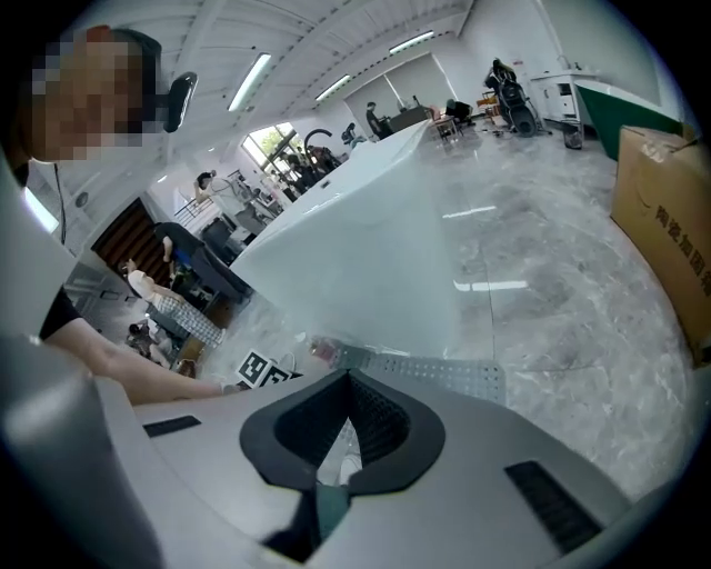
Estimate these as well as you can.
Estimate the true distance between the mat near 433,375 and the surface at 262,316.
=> 59.5 inches
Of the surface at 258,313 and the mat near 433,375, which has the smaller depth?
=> the mat near 433,375
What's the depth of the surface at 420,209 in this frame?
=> 8.7 inches
